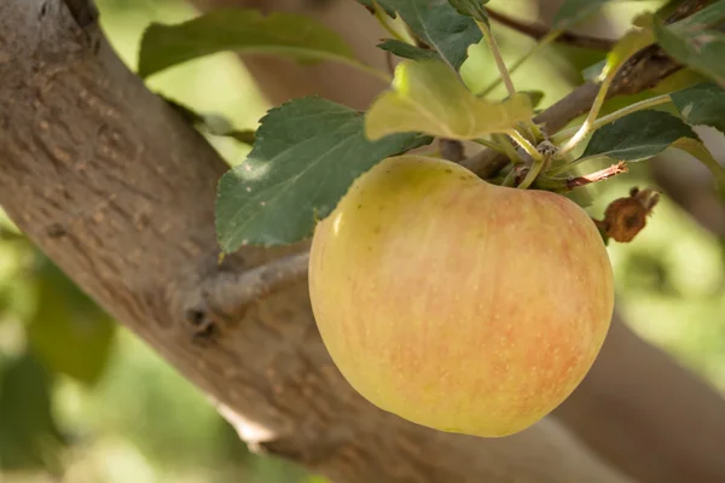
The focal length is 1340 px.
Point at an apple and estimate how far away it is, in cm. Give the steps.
Location: (459, 296)
Endpoints: (312, 243), (599, 347)
Apparent size = sqrt((599 - 312)**2 + (347 - 243)**2) = 305 px
Physical size ~ 7.6 cm
Depth = focal length * physical size / apparent size = 1340 * 7.6 / 305 = 33.4 cm
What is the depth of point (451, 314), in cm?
32.7
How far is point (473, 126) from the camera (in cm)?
31.8
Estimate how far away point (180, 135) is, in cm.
45.7
